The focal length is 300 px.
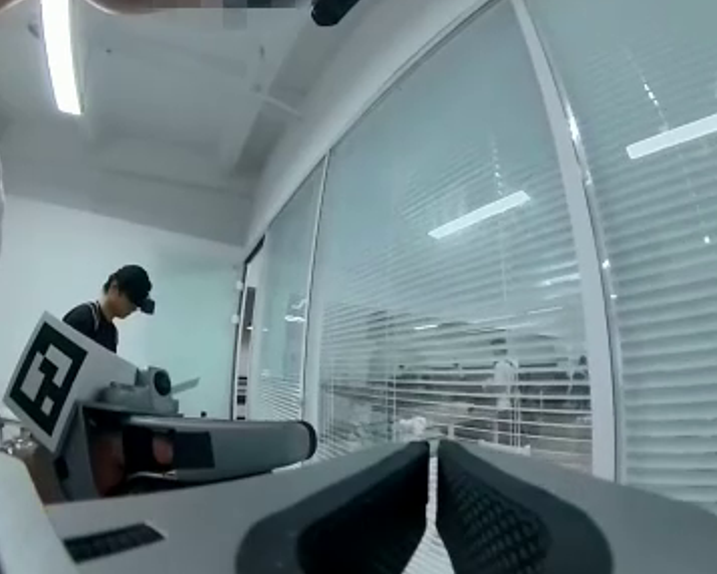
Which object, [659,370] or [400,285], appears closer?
[659,370]

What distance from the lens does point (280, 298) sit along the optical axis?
1.633m

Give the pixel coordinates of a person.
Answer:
(115, 304)

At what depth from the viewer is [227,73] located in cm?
205.2

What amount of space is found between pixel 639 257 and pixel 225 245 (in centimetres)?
310.7

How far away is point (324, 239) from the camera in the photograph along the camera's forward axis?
4.194 ft

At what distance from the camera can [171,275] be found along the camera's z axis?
8.736 feet

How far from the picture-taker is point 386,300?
2.706 feet

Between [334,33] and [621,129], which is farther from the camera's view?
[334,33]

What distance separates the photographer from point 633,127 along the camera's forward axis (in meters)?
0.334

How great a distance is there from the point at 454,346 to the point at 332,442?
586mm

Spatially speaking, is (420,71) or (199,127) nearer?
(420,71)

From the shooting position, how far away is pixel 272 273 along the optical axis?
1870mm

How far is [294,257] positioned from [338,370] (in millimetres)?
764

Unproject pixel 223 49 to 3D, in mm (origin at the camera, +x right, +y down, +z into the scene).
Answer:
(-1040, -1665, 1863)

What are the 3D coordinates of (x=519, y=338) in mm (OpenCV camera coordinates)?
(275, 90, 468)

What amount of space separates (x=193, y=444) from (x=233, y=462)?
2.1 cm

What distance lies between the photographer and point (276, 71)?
2.021 metres
